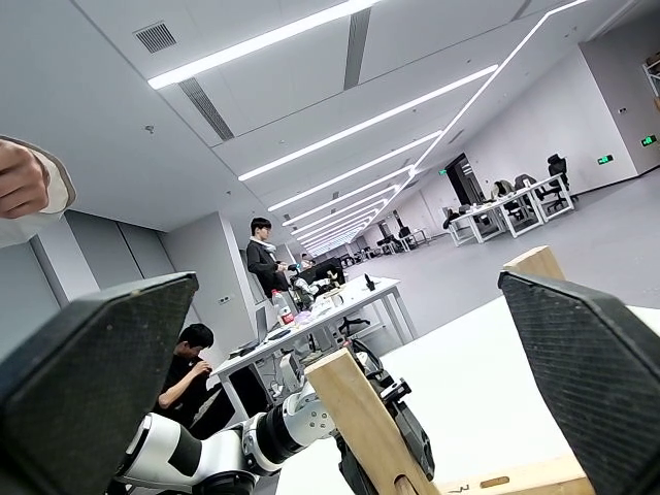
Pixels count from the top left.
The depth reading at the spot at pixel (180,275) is 3.4 inches.
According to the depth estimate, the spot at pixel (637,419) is 2.1 inches from the camera.
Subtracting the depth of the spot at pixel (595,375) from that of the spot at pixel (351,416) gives 7.0 inches.
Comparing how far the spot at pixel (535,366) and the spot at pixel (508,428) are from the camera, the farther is the spot at pixel (508,428).
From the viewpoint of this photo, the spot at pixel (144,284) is 2.8 inches away.
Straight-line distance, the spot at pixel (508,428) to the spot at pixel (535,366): 16.3 inches.
